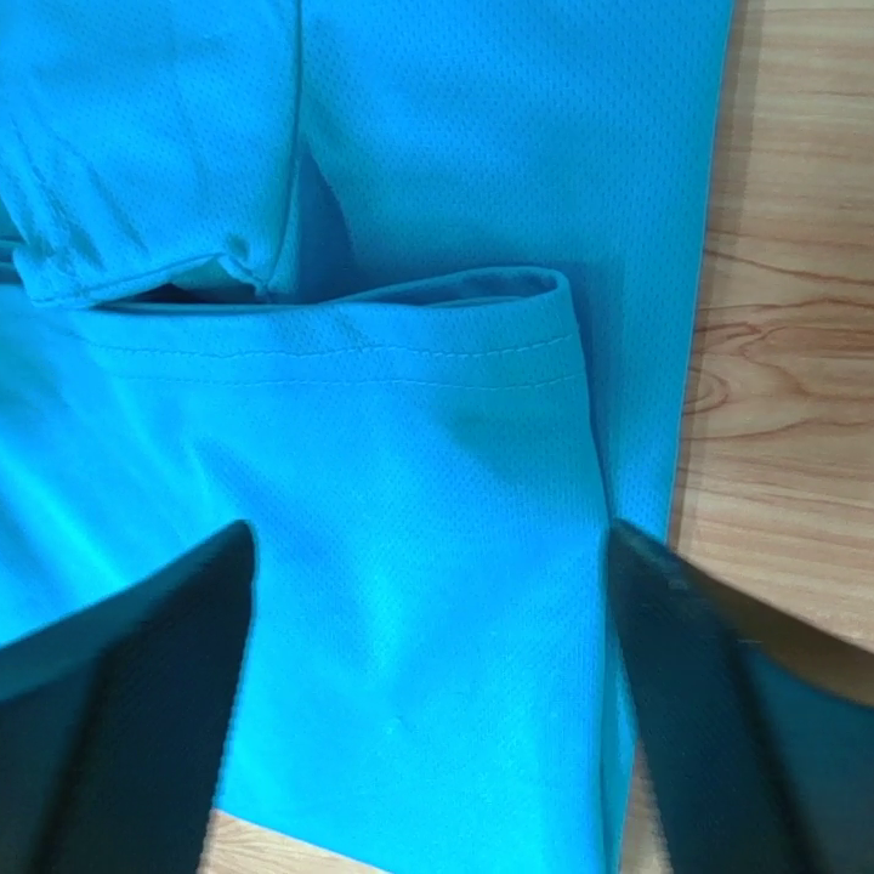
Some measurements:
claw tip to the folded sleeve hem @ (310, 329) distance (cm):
5
